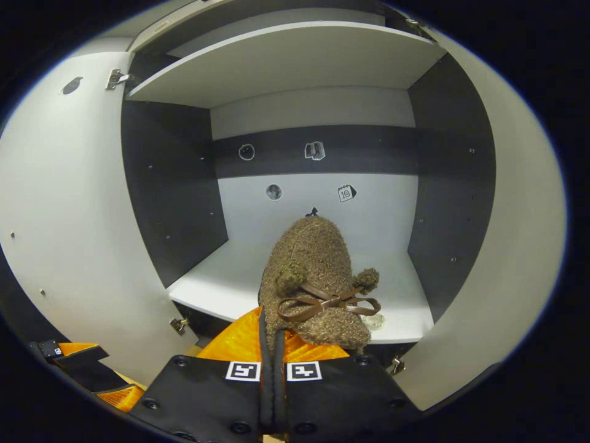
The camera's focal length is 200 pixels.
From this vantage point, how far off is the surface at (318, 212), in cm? The camera is 45.4 centimetres from the surface at (318, 212).
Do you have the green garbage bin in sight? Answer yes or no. no
